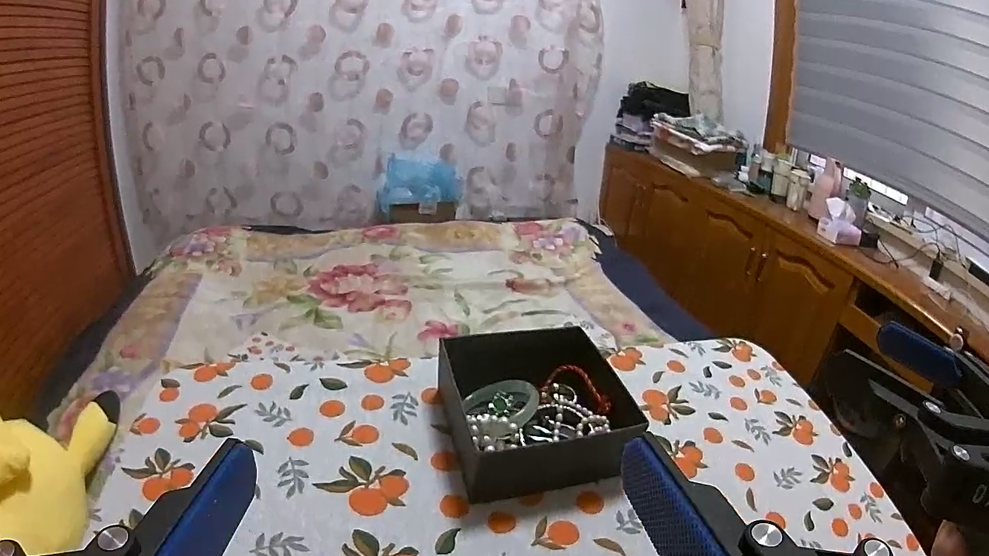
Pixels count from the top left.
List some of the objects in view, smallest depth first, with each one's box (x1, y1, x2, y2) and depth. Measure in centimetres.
- black box: [438, 327, 648, 503], 38.6 cm
- wooden cabinet: [740, 233, 853, 385], 112.0 cm
- floral bed: [51, 219, 668, 438], 115.1 cm
- wooden cabinet: [683, 199, 766, 336], 151.3 cm
- blue plastic bag: [377, 154, 461, 216], 208.9 cm

